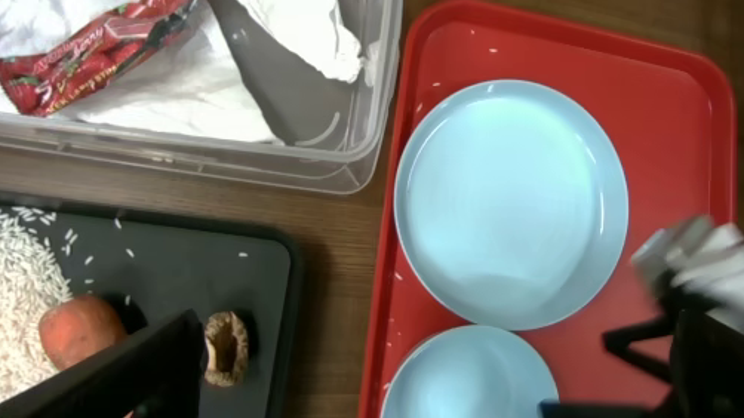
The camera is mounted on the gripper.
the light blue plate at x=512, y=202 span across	182 mm
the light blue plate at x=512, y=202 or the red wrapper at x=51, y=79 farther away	The light blue plate
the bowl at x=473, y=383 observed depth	342 mm
